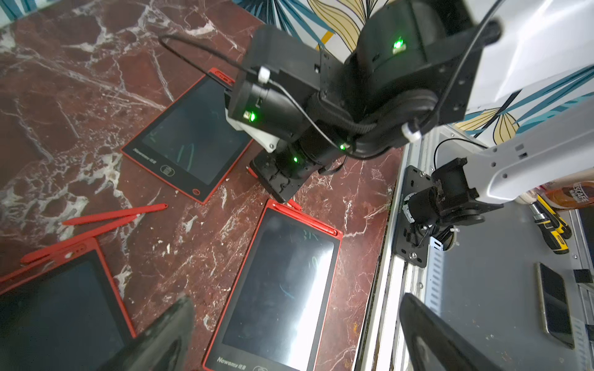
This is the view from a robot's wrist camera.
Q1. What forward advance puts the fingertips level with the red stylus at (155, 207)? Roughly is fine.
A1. about 19 centimetres

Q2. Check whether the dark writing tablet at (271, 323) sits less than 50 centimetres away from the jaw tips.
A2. yes

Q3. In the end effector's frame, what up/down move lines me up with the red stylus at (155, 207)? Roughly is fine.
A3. 7 centimetres down

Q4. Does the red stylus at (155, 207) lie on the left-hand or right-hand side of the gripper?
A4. left

